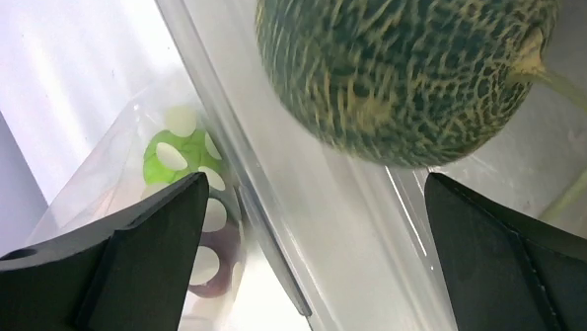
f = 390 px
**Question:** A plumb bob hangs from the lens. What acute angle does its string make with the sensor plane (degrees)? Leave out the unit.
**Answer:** 43

